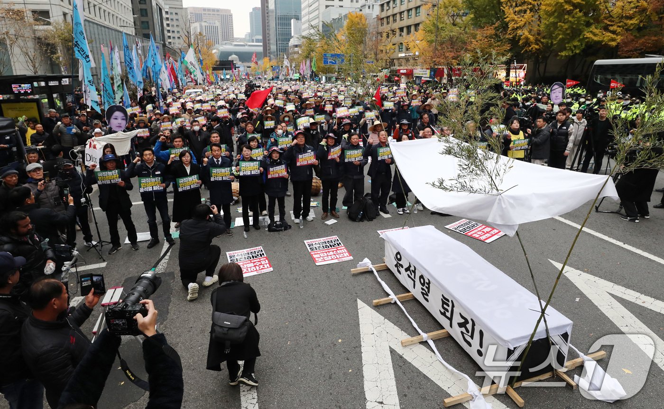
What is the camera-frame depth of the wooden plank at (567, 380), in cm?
449.2
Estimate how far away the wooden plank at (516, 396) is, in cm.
427.3
